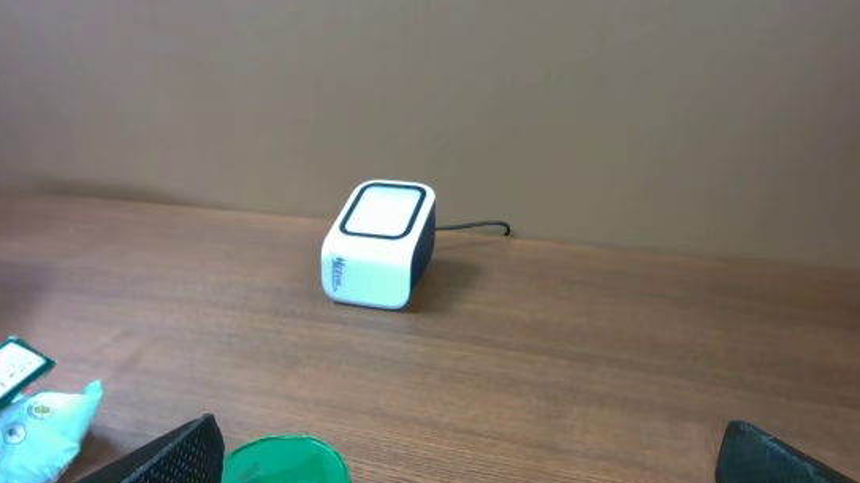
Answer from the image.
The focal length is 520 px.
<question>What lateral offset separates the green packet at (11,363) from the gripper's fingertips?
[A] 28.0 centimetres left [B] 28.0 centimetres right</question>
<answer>[A] 28.0 centimetres left</answer>
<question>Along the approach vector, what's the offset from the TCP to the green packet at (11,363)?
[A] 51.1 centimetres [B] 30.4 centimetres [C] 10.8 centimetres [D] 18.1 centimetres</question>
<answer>[D] 18.1 centimetres</answer>
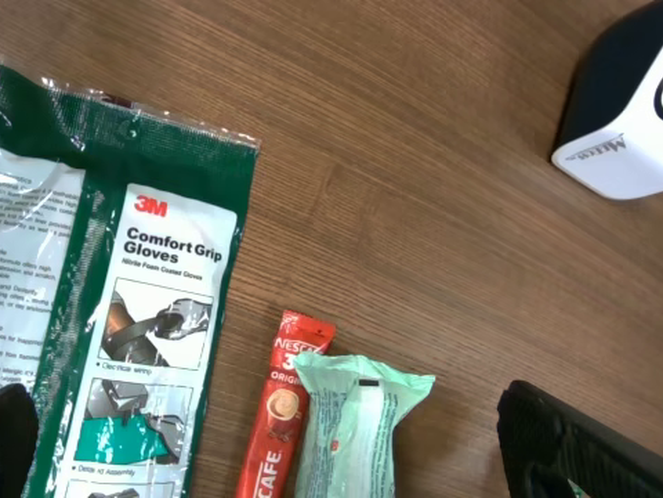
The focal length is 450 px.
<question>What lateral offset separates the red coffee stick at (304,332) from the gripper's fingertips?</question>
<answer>1.9 centimetres right</answer>
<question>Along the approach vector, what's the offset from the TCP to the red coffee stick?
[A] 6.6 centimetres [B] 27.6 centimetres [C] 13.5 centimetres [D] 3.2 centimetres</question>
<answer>[C] 13.5 centimetres</answer>
